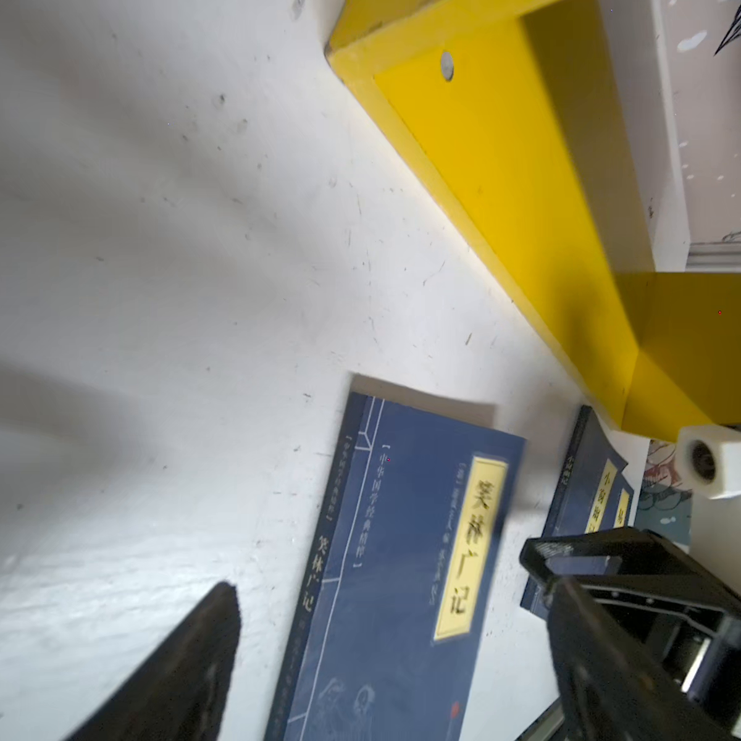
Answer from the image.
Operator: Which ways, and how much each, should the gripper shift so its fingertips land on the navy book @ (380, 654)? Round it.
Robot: left 0.00 meters, down 0.10 meters and forward 0.05 meters
